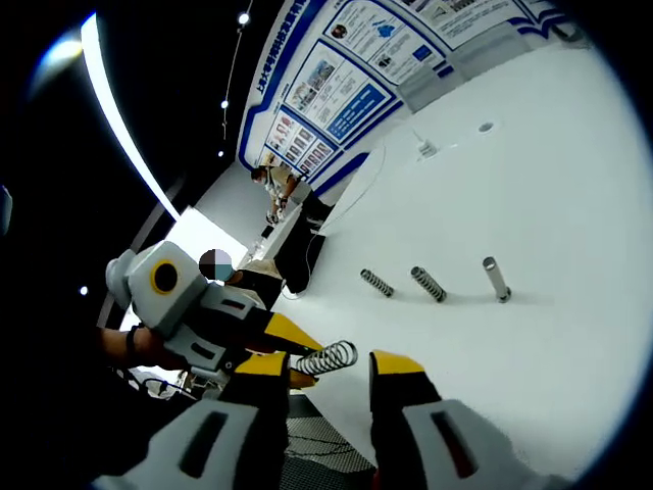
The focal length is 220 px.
**From this vantage point, how far off is the spot at (320, 154)?
Options: 157.6 centimeters | 307.9 centimeters**
307.9 centimeters

**Estimate how far from the lens the spot at (348, 426) is.
Options: 30.0 centimeters | 19.5 centimeters**
19.5 centimeters

**Give me the direct distance from the spot at (413, 185) to the spot at (307, 391).
Options: 46.4 centimeters | 69.4 centimeters**
46.4 centimeters

**Give me the depth of the spot at (413, 185).
Options: 21.0 centimeters | 4.7 centimeters | 44.4 centimeters | 10.0 centimeters**
44.4 centimeters

**Camera-to-spot at (274, 138) range?
Options: 124.3 centimeters | 198.8 centimeters | 77.8 centimeters | 317.8 centimeters**
317.8 centimeters

**Is the spot at (242, 296) farther from the camera than the spot at (307, 391), or is it the other way around?
Options: the spot at (242, 296) | the spot at (307, 391)**
the spot at (307, 391)

